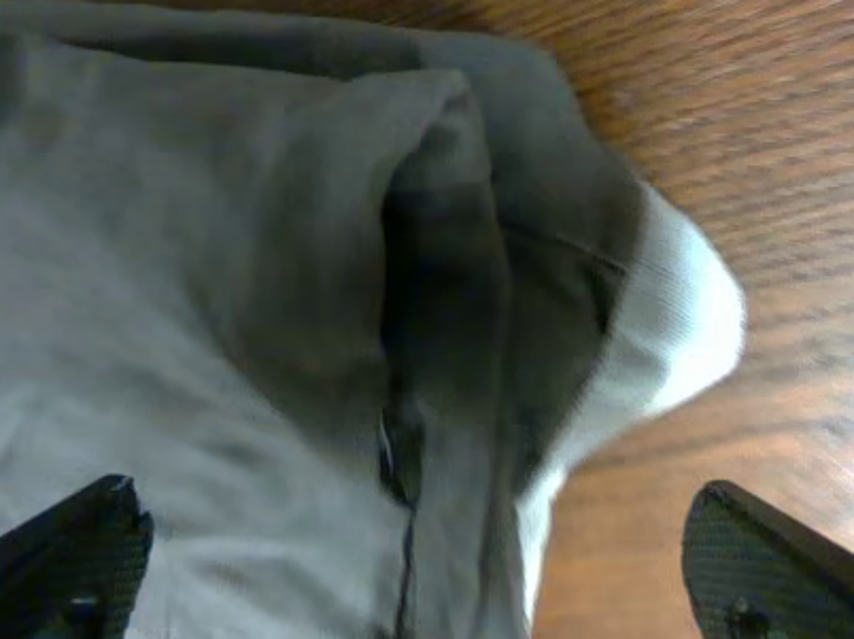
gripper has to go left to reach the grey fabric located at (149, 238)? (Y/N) Y.
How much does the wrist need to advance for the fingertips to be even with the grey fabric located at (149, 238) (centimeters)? 5.9 centimeters.
